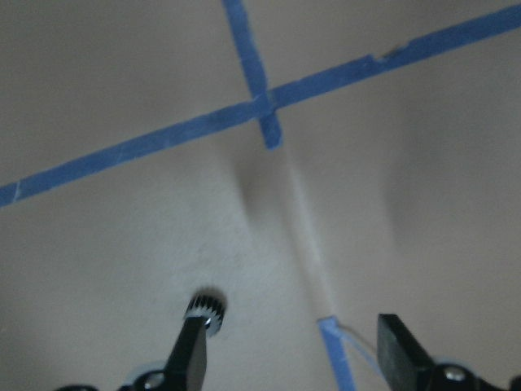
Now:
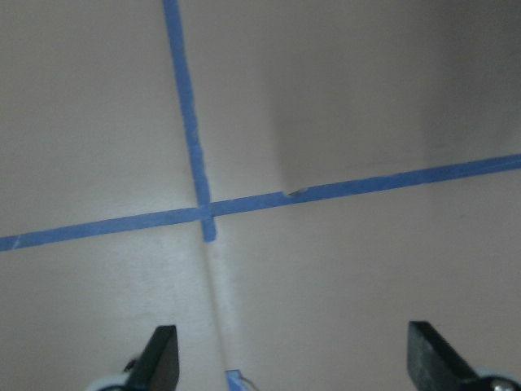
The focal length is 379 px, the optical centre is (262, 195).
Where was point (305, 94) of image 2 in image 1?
out of view
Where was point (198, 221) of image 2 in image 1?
[254, 121]
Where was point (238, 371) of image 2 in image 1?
[333, 317]
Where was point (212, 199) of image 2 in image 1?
[270, 85]
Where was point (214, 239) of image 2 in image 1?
[280, 142]
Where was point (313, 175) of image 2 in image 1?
[416, 20]
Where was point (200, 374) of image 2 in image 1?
[285, 328]
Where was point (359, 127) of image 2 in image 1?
out of view
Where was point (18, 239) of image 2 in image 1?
[18, 187]
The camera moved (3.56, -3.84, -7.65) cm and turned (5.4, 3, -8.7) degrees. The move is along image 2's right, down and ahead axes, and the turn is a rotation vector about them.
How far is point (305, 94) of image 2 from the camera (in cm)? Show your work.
Same point in image 1: out of view, so can't triangulate
Depth: about 24.8 cm
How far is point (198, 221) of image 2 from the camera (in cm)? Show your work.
Same point in image 1: (254, 121)
Lens distortion: small
Without the rotation = (254, 121) rotated by (-5.4, -3, 8.7) degrees = (243, 155)
Shift in y = 155 - 221 = -66 px
Pixels from centre = 155 - 195 = -40 px
Depth = (focal length * move down - pixels from centre * move ahead) / shift = (379 * (-3.84) - (-40) * (-7.65)) / (-66) = (-1455.36 - 306) / (-66) = -1761.36 / (-66) = 26.7 cm
